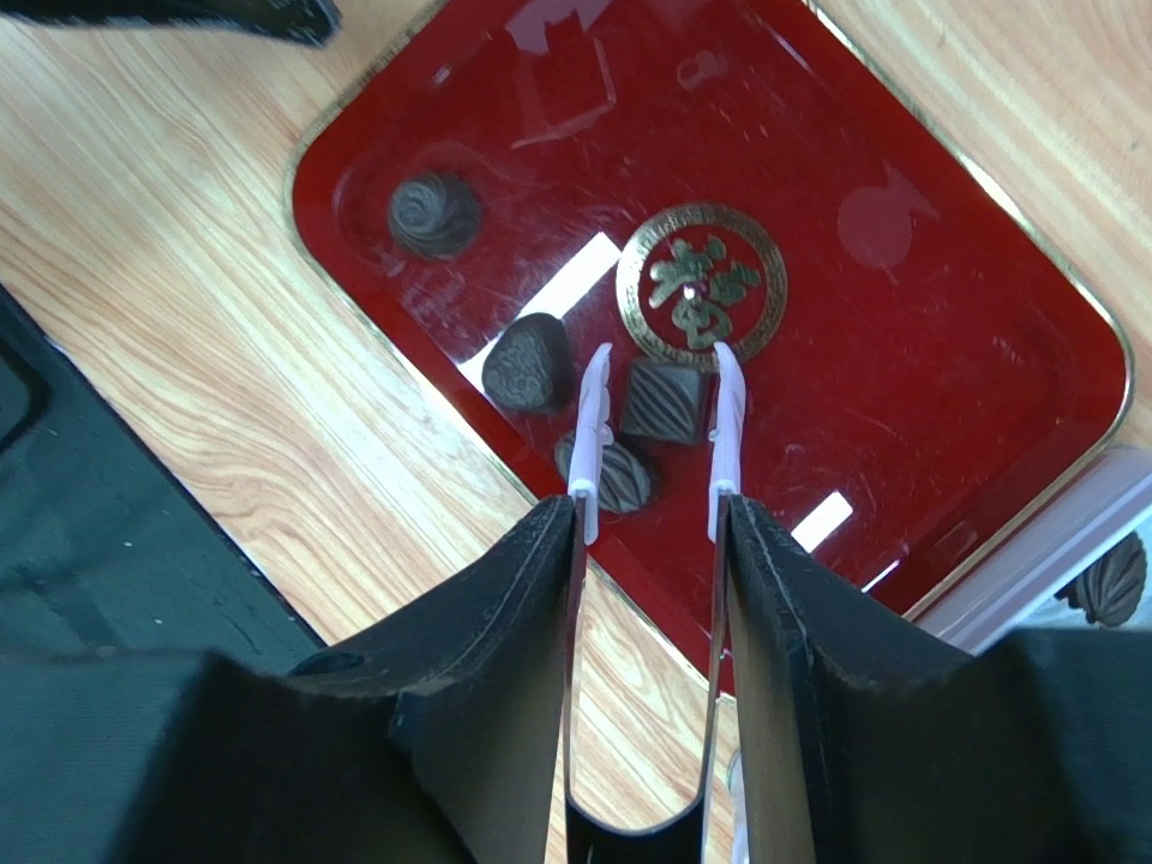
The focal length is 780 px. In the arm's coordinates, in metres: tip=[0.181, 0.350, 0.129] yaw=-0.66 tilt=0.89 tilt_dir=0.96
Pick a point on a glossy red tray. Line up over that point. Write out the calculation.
Glossy red tray: pixel (643, 124)
Going straight down, the gripper lands at: (666, 484)
Gap right in the picture ≈ -0.007 m
Gap up in the picture ≈ 0.118 m
Picture right, in the arm's axes = (cos(yaw), sin(yaw)) = (cos(-0.66), sin(-0.66)) = (0.790, -0.613)
Picture up, in the arm's axes = (-sin(yaw), cos(yaw)) = (0.613, 0.790)
Move = gap right * picture right + gap up * picture up = -0.007 * (0.790, -0.613) + 0.118 * (0.613, 0.790) = (0.067, 0.098) m
New position = tip + move = (0.181, 0.350) + (0.067, 0.098) = (0.248, 0.448) m
Length of the move = sqrt(0.067^2 + 0.098^2) = 0.119 m
Lined up to begin with (within 0.02 m)? 0.119 >= 0.02, so no
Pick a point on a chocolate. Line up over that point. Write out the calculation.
Chocolate: pixel (436, 211)
Going straight down, the gripper lands at: (666, 484)
Gap right in the picture ≈ -0.070 m
Gap up in the picture ≈ 0.086 m
Picture right, in the arm's axes = (cos(yaw), sin(yaw)) = (cos(-0.66), sin(-0.66)) = (0.790, -0.613)
Picture up, in the arm's axes = (-sin(yaw), cos(yaw)) = (0.613, 0.790)
Move = gap right * picture right + gap up * picture up = -0.070 * (0.790, -0.613) + 0.086 * (0.613, 0.790) = (-0.003, 0.111) m
New position = tip + move = (0.181, 0.350) + (-0.003, 0.111) = (0.178, 0.461) m
Length of the move = sqrt((-0.003)^2 + 0.111^2) = 0.111 m
Lined up to begin with (within 0.02 m)? 0.111 >= 0.02, so no
